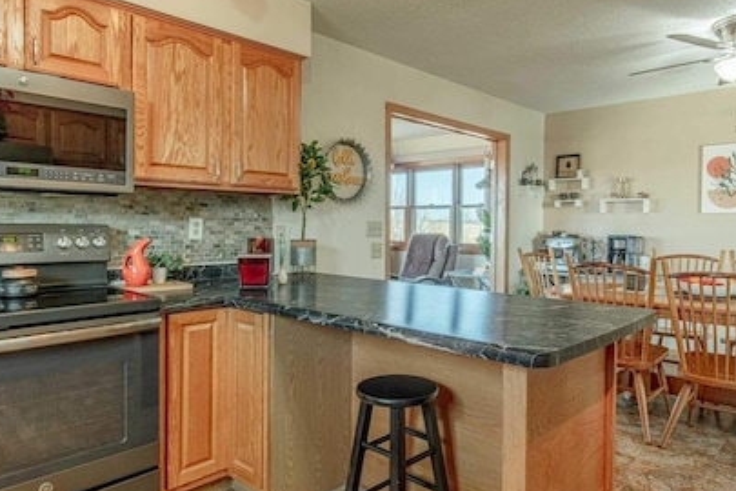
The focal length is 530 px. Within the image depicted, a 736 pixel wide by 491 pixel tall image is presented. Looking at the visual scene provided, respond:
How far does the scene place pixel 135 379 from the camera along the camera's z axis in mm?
1991

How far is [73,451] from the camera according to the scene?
1.88m

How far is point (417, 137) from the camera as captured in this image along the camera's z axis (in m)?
7.35

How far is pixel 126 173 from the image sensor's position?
7.33ft

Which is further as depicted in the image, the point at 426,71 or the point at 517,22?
the point at 426,71

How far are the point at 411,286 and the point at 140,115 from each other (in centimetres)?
138

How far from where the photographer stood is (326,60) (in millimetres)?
3426

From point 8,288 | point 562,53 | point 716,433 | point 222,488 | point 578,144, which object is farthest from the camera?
point 578,144

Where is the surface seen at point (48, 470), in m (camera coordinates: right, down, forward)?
(-1.03, 0.73, 1.83)

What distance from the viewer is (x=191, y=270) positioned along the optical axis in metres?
2.78

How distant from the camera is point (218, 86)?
249cm

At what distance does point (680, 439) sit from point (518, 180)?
9.58ft

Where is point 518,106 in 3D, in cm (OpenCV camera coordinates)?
(151, -138, 513)

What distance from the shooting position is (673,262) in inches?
181

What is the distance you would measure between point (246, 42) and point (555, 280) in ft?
7.44

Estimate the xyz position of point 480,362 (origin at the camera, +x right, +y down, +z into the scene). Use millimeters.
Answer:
(396, 405, 1815)

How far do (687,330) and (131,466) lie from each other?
2.88 m

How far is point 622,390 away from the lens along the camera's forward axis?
332 cm

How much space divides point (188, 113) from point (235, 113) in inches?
8.8

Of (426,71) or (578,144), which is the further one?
(578,144)

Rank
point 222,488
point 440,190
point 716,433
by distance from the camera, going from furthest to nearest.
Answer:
point 440,190, point 716,433, point 222,488

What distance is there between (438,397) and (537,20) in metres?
2.28
